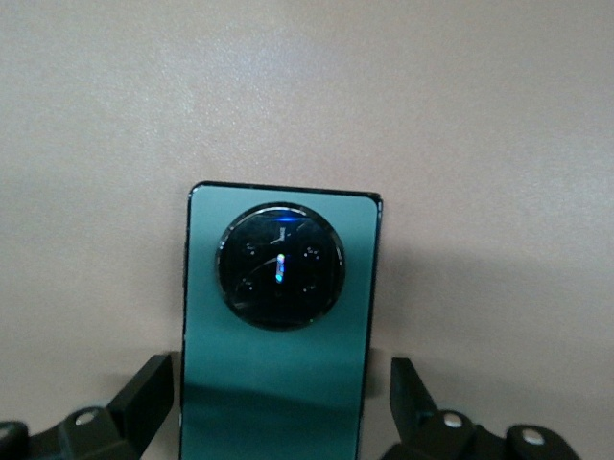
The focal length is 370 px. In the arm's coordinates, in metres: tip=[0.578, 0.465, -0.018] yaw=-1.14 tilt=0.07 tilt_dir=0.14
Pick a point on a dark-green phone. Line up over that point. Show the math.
Dark-green phone: at (279, 327)
Where the gripper would land: (284, 366)
Offset right in the image ≈ -0.001 m
Offset up in the image ≈ 0.027 m
Image right, in the arm's axes = (cos(yaw), sin(yaw)) = (cos(-1.14), sin(-1.14)) = (0.418, -0.909)
Image up, in the arm's axes = (-sin(yaw), cos(yaw)) = (0.909, 0.418)
Move = offset right * image right + offset up * image up = -0.001 * (0.418, -0.909) + 0.027 * (0.909, 0.418) = (0.024, 0.012) m
New position = tip + move = (0.578, 0.465) + (0.024, 0.012) = (0.602, 0.477) m
Distance to move = sqrt(0.024^2 + 0.012^2) = 0.027 m
Already lined up (within 0.02 m)? 0.027 >= 0.02, so no
